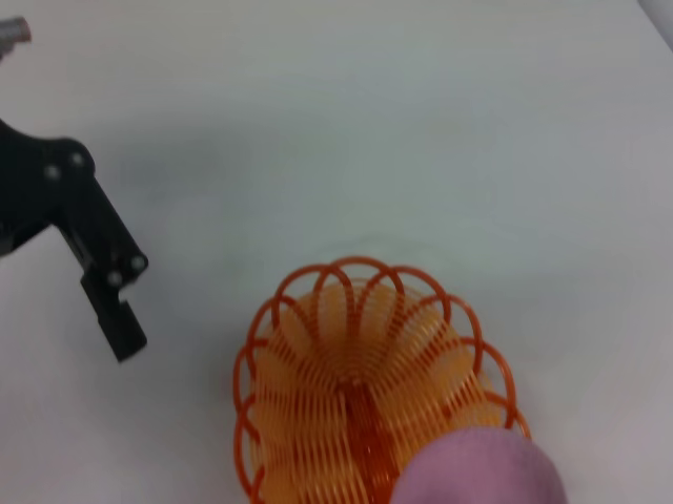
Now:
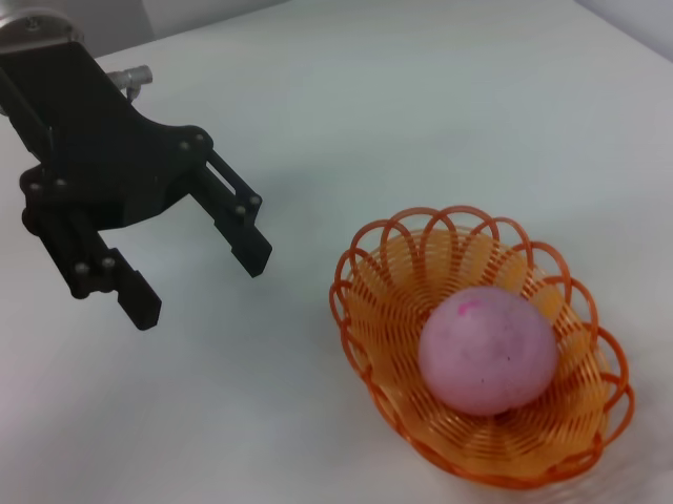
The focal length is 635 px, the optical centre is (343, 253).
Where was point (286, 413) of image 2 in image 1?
[161, 475]
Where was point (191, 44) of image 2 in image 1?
out of view
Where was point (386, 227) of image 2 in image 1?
[322, 272]
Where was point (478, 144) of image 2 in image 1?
[461, 153]
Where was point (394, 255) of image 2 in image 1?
[327, 304]
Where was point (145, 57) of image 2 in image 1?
out of view
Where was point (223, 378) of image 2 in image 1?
[97, 410]
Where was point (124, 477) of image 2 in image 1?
out of view
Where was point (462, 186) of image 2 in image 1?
[428, 208]
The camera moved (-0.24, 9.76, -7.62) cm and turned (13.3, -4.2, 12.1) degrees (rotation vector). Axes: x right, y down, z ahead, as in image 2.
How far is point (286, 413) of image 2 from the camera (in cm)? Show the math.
Same point in image 1: (161, 475)
Lens distortion: small
With the camera's turn undone = (161, 475) rotated by (-13.3, 4.2, -12.1) degrees = (263, 686)
Shift in y = 686 - 413 = 273 px
Pixels from centre = 686 - 253 = 433 px
Depth = (focal length × move down - pixels from centre × move ahead) / shift = (635 × 9.76 - 433 × (-7.62)) / 273 = (6197.6 - (-3299.46)) / 273 = 9497.06 / 273 = 34.8 cm
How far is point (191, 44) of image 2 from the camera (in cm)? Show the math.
Same point in image 1: out of view, so can't triangulate
Depth ≈ 68.7 cm
